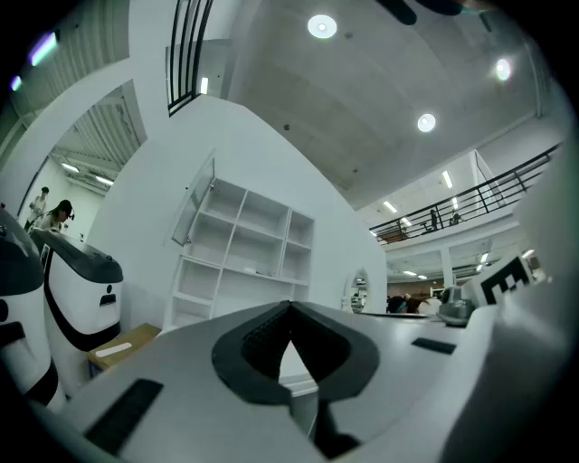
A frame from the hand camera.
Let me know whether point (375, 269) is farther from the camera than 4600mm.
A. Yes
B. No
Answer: B
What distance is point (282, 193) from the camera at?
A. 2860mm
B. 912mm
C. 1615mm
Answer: C
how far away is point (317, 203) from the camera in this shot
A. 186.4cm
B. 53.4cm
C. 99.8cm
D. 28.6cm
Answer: A
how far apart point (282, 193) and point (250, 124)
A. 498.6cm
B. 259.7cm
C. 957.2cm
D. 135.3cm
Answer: D
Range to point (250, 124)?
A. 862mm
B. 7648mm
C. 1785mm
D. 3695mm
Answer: C
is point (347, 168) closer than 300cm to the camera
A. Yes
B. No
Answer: B
